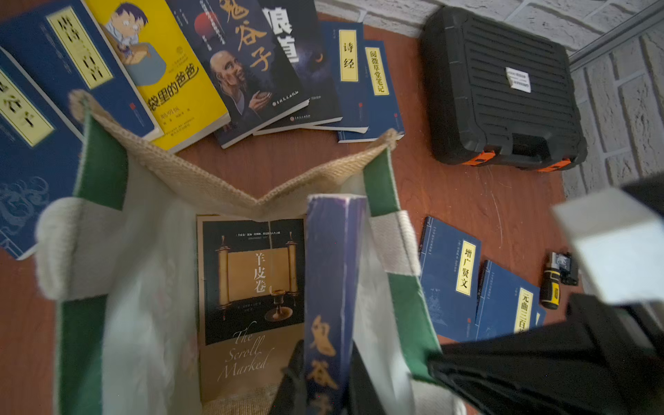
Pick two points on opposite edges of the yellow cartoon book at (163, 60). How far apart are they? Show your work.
True size ≈ 8.2 cm
Edges: (130, 76), (190, 47)
Apparent size = sqrt((190 - 130)^2 + (76 - 47)^2) = 67 px
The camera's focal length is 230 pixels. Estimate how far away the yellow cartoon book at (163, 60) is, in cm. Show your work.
Depth = focal length * true size / apparent size = 230 * 8.2 / 67 = 28.1 cm
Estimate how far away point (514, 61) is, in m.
0.465
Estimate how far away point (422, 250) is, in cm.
42.2
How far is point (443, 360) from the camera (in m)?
0.147
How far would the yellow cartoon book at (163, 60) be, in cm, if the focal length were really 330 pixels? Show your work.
Depth = focal length * true size / apparent size = 330 * 8.2 / 67 = 40.4 cm
